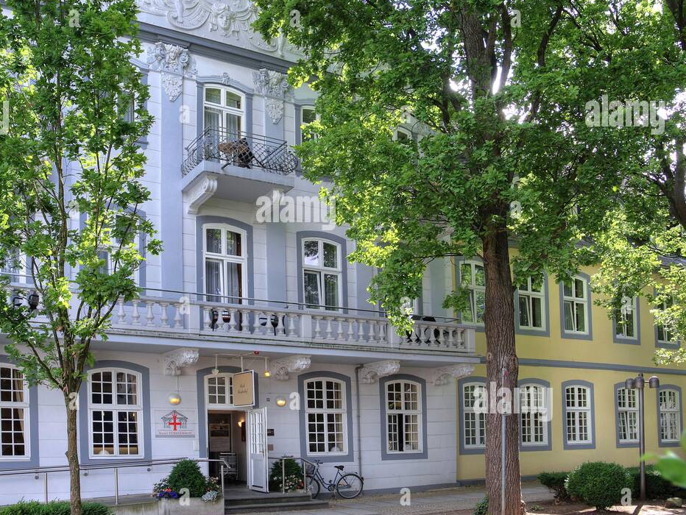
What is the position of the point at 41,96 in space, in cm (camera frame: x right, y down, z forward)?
(-364, -195, 1003)

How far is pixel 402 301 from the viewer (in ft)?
58.3

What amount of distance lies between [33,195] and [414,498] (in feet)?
50.0

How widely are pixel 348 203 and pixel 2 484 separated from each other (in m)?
9.15

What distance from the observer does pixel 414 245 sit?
1699 centimetres

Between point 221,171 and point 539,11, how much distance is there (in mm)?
8031

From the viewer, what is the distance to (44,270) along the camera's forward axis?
9.87 meters

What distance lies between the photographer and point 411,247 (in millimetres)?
16929

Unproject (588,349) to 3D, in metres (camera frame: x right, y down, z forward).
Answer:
(8.66, 3.26, 30.55)

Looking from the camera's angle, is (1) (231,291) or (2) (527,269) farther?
(1) (231,291)

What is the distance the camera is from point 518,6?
1639 centimetres

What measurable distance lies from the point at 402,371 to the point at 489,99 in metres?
11.2

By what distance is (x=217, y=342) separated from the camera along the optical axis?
1967cm

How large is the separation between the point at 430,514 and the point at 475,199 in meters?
7.41

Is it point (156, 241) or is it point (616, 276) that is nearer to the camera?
point (156, 241)

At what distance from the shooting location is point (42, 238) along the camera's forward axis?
9.73 m

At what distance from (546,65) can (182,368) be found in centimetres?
1081

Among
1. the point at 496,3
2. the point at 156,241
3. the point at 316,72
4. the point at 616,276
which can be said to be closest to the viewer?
the point at 156,241

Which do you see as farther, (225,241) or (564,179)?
(225,241)

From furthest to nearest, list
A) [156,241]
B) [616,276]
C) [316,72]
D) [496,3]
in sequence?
[616,276], [316,72], [496,3], [156,241]

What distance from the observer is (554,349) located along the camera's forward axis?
95.6 feet

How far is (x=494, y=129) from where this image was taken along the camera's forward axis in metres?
15.4

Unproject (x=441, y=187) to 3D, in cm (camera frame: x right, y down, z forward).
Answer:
(176, -125, 1525)
